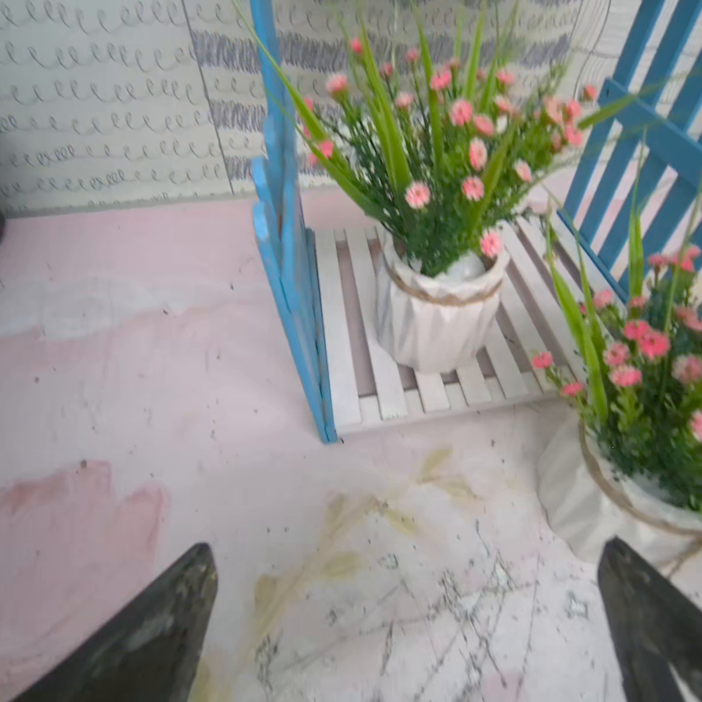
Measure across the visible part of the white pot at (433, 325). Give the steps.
Actual span ≈ 8.2 cm
Edges: (376, 300), (495, 314)
Span in pixels = √((495 − 376)² + (314 − 300)²) = 120 px
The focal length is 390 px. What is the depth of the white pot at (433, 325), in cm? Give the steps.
Depth = focal length × actual span / span in pixels = 390 × 8.2 / 120 = 26.6 cm
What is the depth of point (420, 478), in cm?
26.5
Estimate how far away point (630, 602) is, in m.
0.084
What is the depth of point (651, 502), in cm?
18.6
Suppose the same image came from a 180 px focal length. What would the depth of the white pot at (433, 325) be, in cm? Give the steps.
Depth = focal length × actual span / span in pixels = 180 × 8.2 / 120 = 12.3 cm
